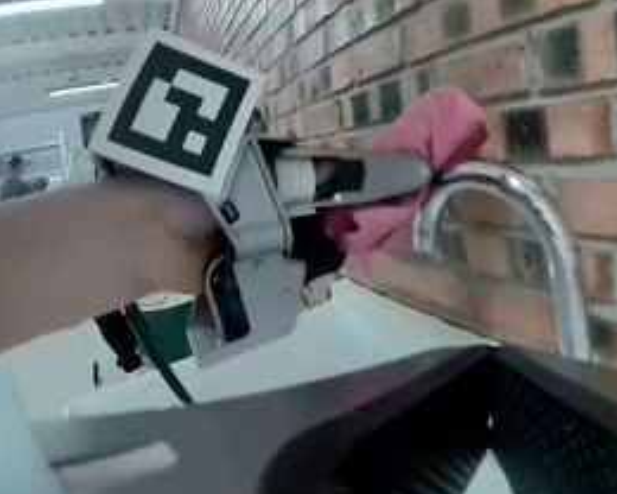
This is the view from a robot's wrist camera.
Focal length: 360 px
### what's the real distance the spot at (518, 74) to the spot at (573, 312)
About 19.9 centimetres.

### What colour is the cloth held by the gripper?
Pink

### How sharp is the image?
Somewhat blurry and low resolution

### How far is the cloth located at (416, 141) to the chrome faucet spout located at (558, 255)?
About 12.5 centimetres.

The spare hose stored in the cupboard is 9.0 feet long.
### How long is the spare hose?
9.0 feet

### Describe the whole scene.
A hand-held gripper with a black and white square marker on it holds a piece of fabric beside a curved, shiny metal faucet. A brick wall runs along the right, and a person's arm reaches in from the left. Part of a room with ceiling lights shows in the background.

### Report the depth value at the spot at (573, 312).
About 18.7 centimetres.

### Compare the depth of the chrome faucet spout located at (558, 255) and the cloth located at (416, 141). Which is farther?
The cloth.

